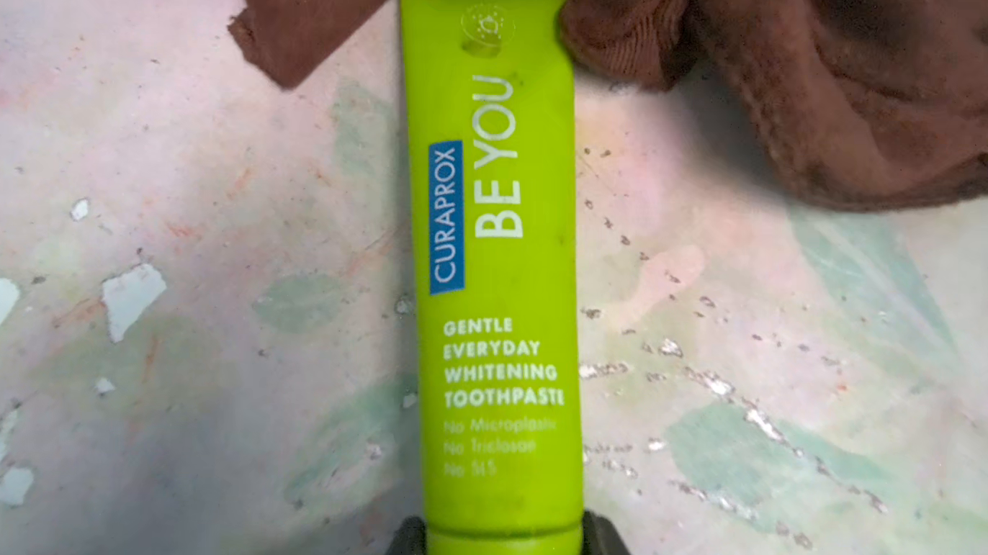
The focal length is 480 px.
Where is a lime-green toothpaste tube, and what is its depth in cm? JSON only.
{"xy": [488, 67], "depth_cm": 10.5}
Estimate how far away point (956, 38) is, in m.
0.111
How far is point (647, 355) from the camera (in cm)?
10.9
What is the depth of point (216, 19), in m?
0.127
